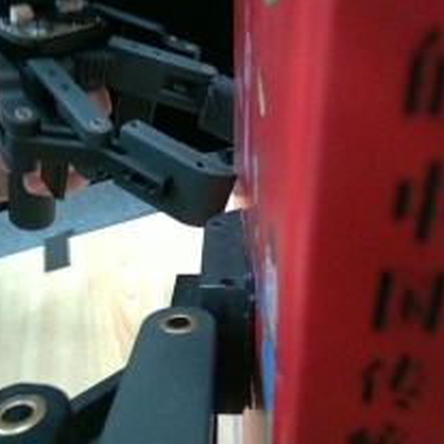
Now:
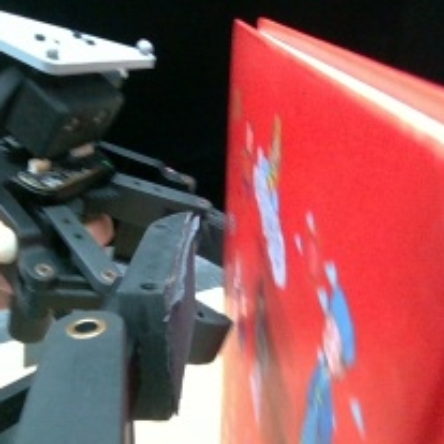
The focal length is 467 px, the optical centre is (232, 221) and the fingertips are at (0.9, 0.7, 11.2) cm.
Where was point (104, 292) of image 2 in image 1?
[93, 143]
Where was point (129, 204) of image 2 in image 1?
[127, 69]
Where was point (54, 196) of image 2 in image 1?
[39, 47]
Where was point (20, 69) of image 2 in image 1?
out of view
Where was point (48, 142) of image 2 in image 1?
out of view
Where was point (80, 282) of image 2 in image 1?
[67, 132]
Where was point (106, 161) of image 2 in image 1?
[98, 19]
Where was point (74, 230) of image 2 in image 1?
[60, 82]
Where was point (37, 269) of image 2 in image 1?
[16, 113]
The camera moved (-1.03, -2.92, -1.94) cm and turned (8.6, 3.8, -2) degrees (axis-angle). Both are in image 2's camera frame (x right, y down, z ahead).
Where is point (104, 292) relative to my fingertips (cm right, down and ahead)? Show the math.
Match in image 1: (93, 143)
Lens distortion: small
With the camera's turn undone = (93, 143) rotated by (-8.6, -3.8, 2) degrees = (62, 208)
Parallax in y = 208 - 292 = -84 px
Pixels from centre = 208 - 221 = -13 px
Depth = (focal length × move down - pixels from centre × move ahead) / parallax = (467 × (-2.92) - (-13) × (-1.94)) / (-84) = (-1363.64 - 25.22) / (-84) = -1388.86 / (-84) = 16.5 cm
Right of the camera = (x - centre x) × depth / focal length = (104 - 232) × 16.5 / 467 = -4.5 cm
Down from the camera = (y - centre y) × depth / focal length = (292 - 221) × 16.5 / 467 = 2.5 cm
Offset = (right, down, depth) - fingertips = (-4.5, 2.5, 16.5) - (0.9, 0.7, 11.2) = (-5.4, 1.8, 5.3) cm
If I closed now, would that point be between the fingertips? no
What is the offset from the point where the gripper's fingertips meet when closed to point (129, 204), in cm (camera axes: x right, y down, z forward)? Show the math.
Match in image 1: (127, 69)
Lens distortion: small
With the camera's turn undone = (127, 69) rotated by (-8.6, -3.8, 2) degrees = (103, 138)
Parallax in y = 138 - 204 = -66 px
Pixels from centre = 138 - 221 = -83 px
Depth = (focal length × move down - pixels from centre × move ahead) / parallax = (467 × (-2.92) - (-83) × (-1.94)) / (-66) = (-1363.64 - 161.02) / (-66) = -1524.66 / (-66) = 23.1 cm
Right of the camera = (x - centre x) × depth / focal length = (129 - 232) × 23.1 / 467 = -5.1 cm
Down from the camera = (y - centre y) × depth / focal length = (204 - 221) × 23.1 / 467 = -0.8 cm
Offset = (right, down, depth) - fingertips = (-5.1, -0.8, 23.1) - (0.9, 0.7, 11.2) = (-6.0, -1.5, 11.9) cm
If I closed now, would that point be between the fingertips? no
